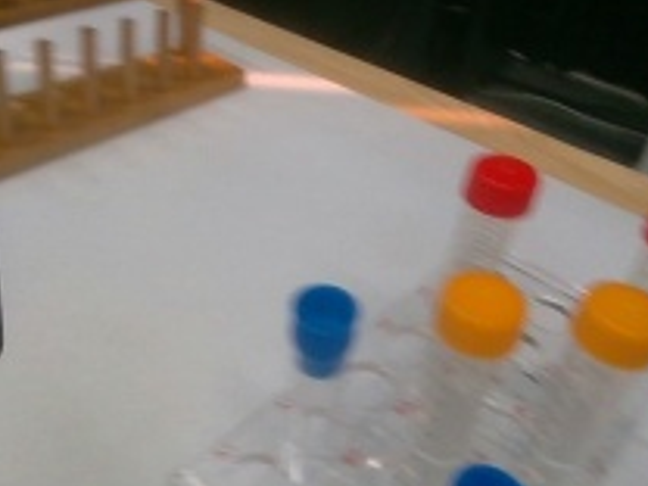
Find the distance between the surface at (303, 126) and the camera. Round it.
0.48 meters.
Find an empty wooden tube rack. Give the pixel, then the depth in metres.
(51, 76), 0.38 meters
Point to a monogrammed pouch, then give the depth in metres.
I can't tell, because I don't see any monogrammed pouch.
